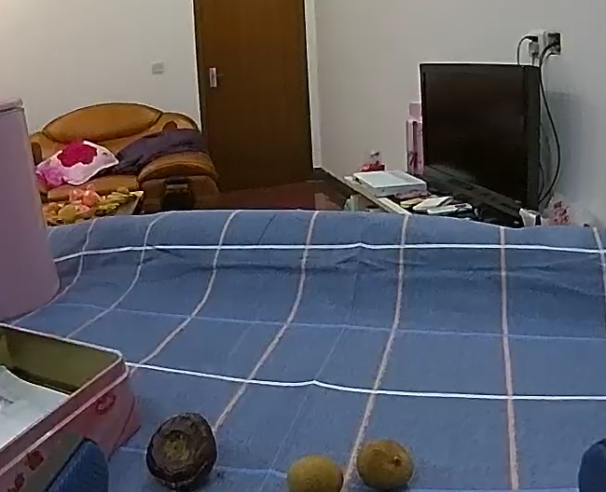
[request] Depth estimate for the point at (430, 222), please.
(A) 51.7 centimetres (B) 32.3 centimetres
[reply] A
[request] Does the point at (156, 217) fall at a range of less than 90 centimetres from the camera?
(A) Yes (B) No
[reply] A
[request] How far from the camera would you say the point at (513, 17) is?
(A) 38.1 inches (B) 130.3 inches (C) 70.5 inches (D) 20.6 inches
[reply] C
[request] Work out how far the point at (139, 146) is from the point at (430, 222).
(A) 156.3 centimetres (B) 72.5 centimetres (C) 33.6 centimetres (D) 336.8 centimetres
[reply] D
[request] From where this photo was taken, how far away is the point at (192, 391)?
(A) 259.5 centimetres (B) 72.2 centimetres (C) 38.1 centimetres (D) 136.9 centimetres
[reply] C
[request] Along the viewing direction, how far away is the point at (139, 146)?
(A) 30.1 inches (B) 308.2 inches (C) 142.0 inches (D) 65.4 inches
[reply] C
